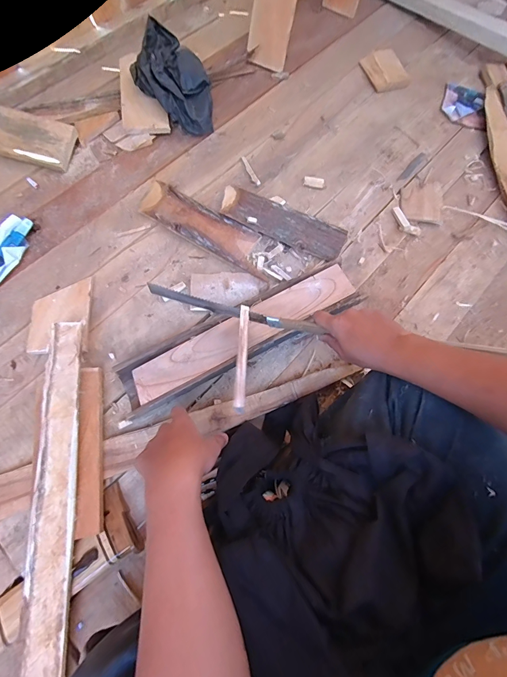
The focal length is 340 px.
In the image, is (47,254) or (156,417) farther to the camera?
(47,254)

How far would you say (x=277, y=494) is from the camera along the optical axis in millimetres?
425

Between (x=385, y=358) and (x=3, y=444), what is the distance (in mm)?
577

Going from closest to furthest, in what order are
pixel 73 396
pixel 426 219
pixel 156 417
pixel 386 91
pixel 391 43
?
pixel 73 396 → pixel 156 417 → pixel 426 219 → pixel 386 91 → pixel 391 43

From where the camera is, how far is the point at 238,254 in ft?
2.068

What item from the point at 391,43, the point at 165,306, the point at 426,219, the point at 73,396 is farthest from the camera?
the point at 391,43

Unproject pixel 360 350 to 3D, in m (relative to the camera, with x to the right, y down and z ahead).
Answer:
(0.133, 0.015, 0.419)

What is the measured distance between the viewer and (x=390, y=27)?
0.920 meters

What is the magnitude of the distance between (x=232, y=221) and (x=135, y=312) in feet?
0.828

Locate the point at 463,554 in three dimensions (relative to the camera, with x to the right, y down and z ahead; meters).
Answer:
(0.198, 0.203, 0.320)

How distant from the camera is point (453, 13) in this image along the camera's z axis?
85.2 centimetres

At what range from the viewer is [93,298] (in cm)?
61.1

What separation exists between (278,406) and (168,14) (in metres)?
1.048

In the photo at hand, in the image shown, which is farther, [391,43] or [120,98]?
[391,43]

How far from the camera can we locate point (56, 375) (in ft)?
1.643

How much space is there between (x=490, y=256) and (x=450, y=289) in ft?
0.375

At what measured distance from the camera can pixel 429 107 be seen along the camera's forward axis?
800 millimetres

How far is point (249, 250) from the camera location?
634 millimetres

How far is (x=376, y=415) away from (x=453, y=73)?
965 millimetres

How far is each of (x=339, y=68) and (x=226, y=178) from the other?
0.478 meters

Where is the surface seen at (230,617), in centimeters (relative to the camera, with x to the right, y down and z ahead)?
(-1.9, 23.2, 28.2)

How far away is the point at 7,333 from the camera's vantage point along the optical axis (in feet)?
1.923
